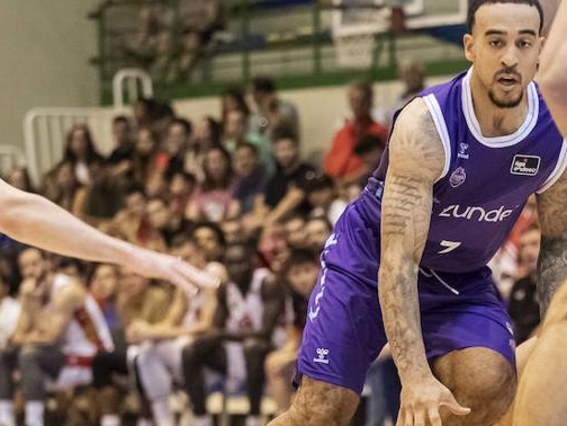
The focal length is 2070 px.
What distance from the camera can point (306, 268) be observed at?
14344mm

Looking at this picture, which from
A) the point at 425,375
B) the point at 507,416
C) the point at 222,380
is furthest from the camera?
the point at 222,380

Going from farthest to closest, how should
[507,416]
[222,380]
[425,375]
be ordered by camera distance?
[222,380]
[507,416]
[425,375]

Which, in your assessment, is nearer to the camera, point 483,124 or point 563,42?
point 563,42

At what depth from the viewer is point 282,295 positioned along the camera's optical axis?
48.1 feet

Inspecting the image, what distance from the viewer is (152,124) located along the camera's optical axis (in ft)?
66.0

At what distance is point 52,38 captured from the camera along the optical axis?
2468cm

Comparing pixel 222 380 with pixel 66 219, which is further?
pixel 222 380

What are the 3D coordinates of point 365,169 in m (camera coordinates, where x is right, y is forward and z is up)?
(0.65, 16.49, 0.35)

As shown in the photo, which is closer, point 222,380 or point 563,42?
point 563,42

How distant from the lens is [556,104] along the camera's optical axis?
4.47 metres

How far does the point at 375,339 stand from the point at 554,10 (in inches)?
45.4

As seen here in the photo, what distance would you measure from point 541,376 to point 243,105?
13.9 m

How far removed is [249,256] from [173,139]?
12.1 feet

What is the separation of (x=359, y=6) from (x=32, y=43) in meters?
5.69

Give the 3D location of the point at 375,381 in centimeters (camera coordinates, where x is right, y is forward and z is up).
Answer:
(60, 1357, -110)

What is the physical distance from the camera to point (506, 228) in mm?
6103

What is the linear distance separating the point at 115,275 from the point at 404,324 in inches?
442

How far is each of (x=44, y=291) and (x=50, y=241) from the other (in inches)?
460

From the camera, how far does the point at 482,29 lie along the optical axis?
575 centimetres

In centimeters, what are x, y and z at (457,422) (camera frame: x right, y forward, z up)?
(50, 592, -60)

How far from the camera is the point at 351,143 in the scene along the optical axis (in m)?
17.0

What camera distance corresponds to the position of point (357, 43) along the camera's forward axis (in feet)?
69.9
